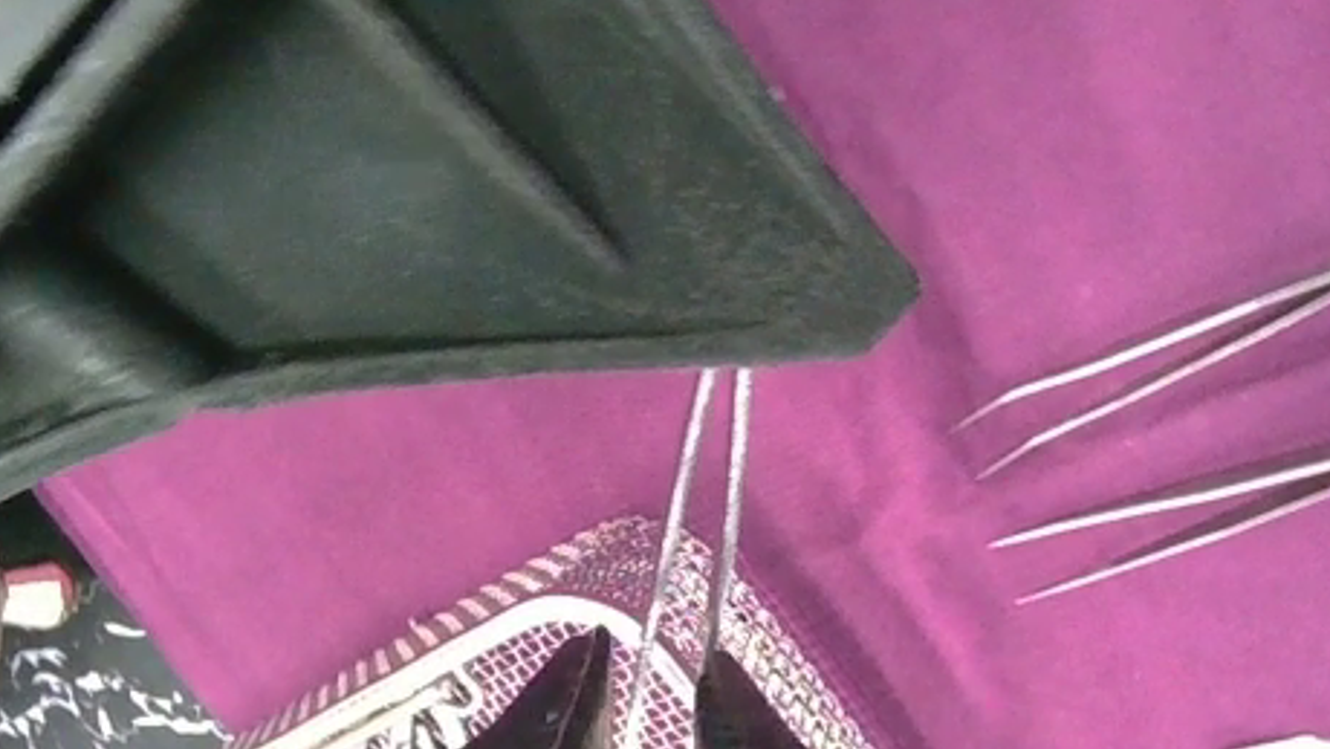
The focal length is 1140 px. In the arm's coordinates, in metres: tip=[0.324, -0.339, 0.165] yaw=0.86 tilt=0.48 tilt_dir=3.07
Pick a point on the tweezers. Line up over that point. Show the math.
Tweezers: pixel (1305, 299)
Going straight down, the gripper lands at: (843, 334)
Offset right in the picture ≈ 0.097 m
Offset up in the picture ≈ 0.018 m
Picture right, in the arm's axes = (cos(yaw), sin(yaw)) = (cos(0.86), sin(0.86)) = (0.652, 0.758)
Picture up, in the arm's axes = (-sin(yaw), cos(yaw)) = (-0.758, 0.652)
Move = offset right × picture right + offset up × picture up = 0.097 × (0.652, 0.758) + 0.018 × (-0.758, 0.652) = (0.050, 0.085) m
New position = tip + move = (0.324, -0.339) + (0.050, 0.085) = (0.374, -0.254) m
Distance to move = √(0.050² + 0.085²) = 0.099 m
Lined up to begin with (within 0.02 m)? 0.099 ≥ 0.02, so no
